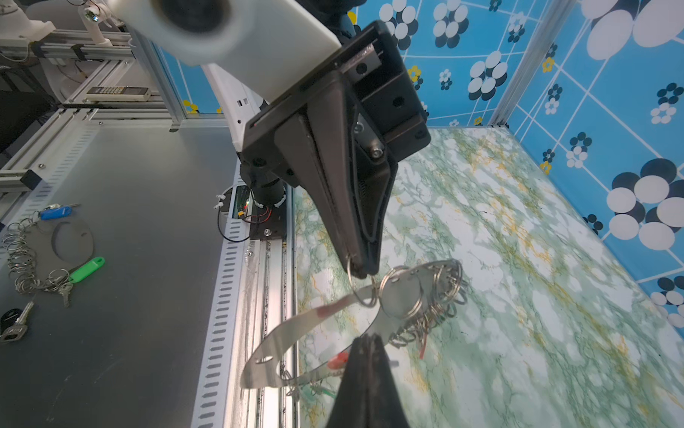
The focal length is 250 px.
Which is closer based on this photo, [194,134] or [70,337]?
[70,337]

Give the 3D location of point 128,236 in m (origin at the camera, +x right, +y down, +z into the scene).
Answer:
(-0.463, 0.044, 0.601)

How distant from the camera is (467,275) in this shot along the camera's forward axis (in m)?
0.554

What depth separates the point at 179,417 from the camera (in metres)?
0.394

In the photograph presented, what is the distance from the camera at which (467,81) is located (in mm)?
764

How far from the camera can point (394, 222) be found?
24.90 inches

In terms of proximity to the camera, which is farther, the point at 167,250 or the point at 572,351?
the point at 167,250

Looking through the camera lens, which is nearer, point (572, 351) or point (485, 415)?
point (485, 415)

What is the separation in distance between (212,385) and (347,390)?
0.455 metres

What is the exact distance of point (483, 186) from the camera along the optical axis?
0.734 meters

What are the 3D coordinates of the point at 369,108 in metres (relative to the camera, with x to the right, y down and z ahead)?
(0.018, -0.061, 0.153)

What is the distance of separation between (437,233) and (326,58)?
560 millimetres

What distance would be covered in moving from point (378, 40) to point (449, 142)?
80.7cm

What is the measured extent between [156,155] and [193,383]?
23.40 inches

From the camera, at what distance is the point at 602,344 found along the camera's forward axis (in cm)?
46.9

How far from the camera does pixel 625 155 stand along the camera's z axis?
0.510 m

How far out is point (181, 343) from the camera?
46.2cm
